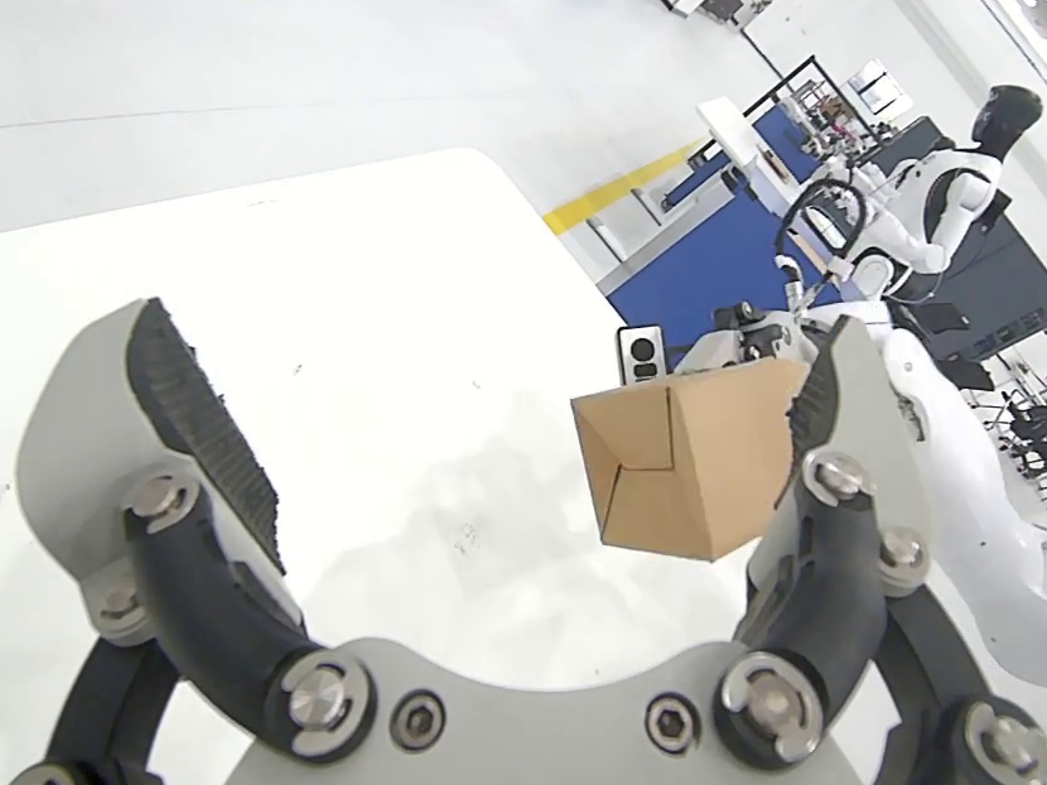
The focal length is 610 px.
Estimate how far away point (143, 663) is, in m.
0.08
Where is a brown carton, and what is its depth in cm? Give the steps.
Location: (684, 456)
Endpoints: (687, 375), (720, 556)
Span in pixels = sqrt((720 - 687)**2 + (556 - 375)**2) = 184 px
Real span ~ 8.0 cm
Distance = focal length * real span / span in pixels = 610 * 8.0 / 184 = 26.5 cm
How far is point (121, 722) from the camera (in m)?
0.07
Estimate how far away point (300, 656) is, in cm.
6.6
